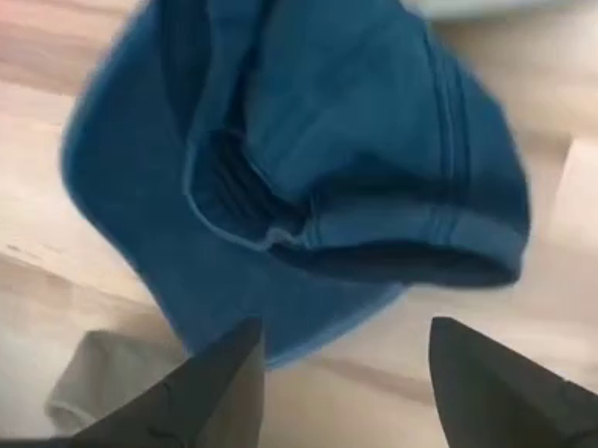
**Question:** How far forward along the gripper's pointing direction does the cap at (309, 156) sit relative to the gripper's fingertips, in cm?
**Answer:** About 11.9 cm, forward only.

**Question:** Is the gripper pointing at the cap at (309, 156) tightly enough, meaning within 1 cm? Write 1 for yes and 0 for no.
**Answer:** 0

